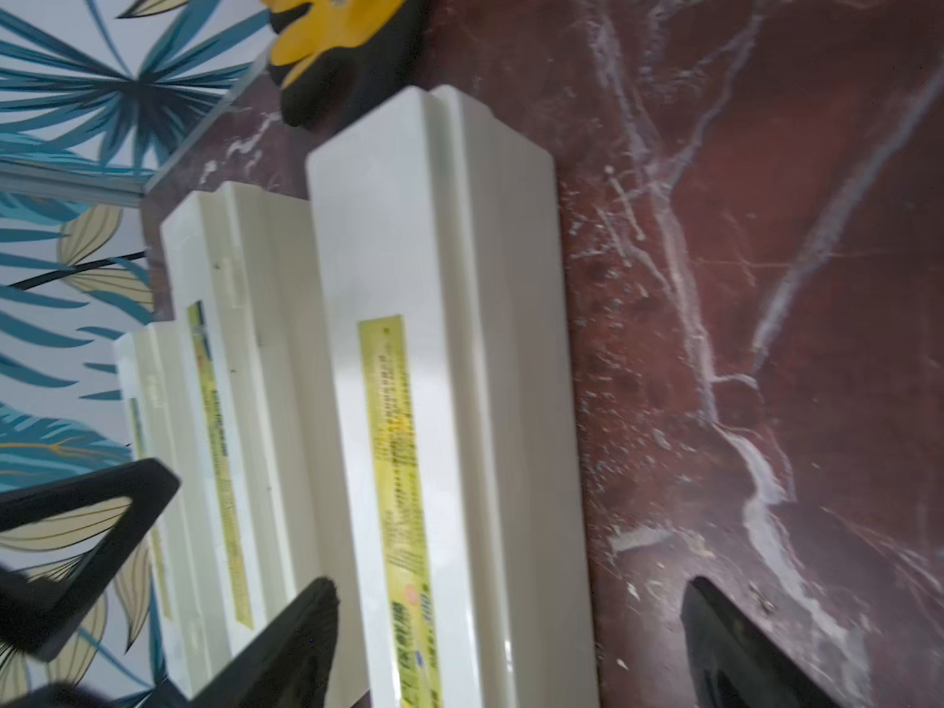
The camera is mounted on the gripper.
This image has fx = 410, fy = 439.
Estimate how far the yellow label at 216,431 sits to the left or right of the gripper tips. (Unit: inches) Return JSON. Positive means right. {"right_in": -7.9}
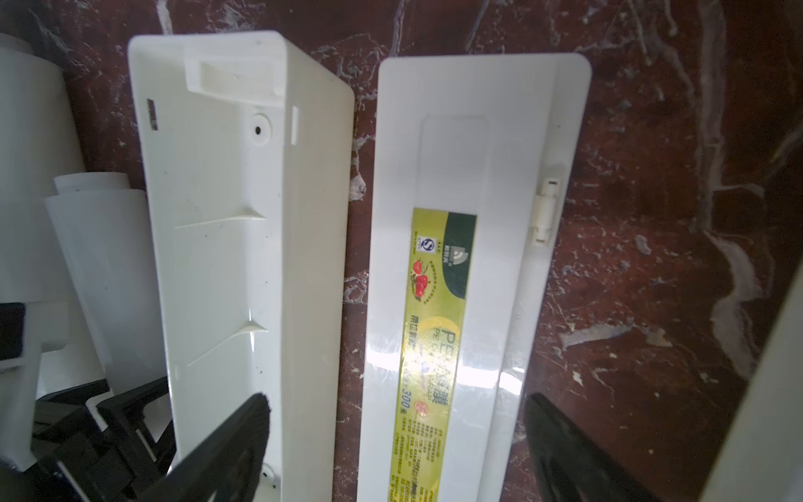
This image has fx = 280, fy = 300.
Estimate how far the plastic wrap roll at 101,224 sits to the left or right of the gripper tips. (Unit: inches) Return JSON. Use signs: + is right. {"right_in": -8.3}
